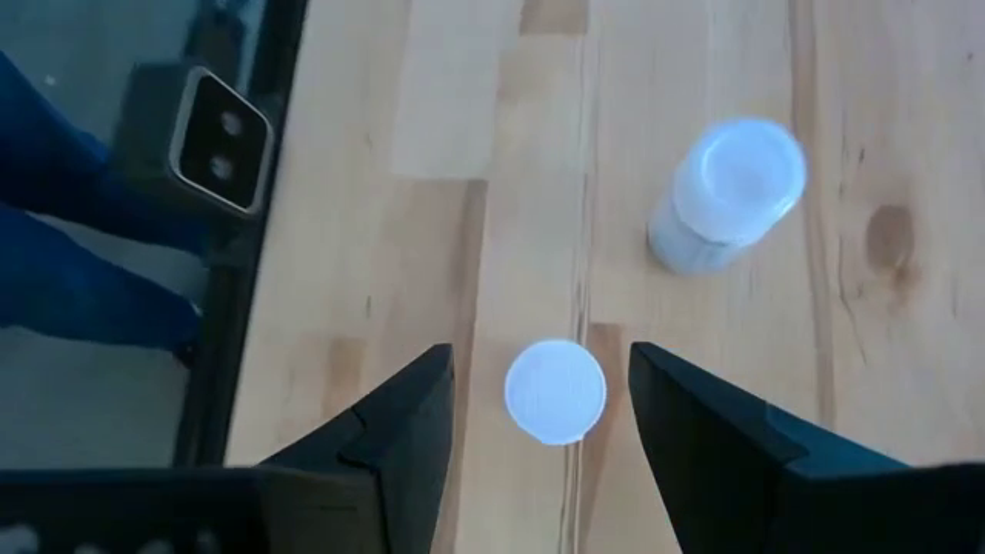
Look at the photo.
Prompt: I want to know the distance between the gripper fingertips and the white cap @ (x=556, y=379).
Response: 0.024 metres.

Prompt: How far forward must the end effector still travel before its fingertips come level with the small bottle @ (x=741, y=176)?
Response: 0.043 metres.

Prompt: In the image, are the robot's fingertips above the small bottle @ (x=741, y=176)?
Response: No.

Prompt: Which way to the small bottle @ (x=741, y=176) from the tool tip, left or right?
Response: Right.

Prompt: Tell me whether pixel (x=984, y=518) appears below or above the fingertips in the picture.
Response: Below.

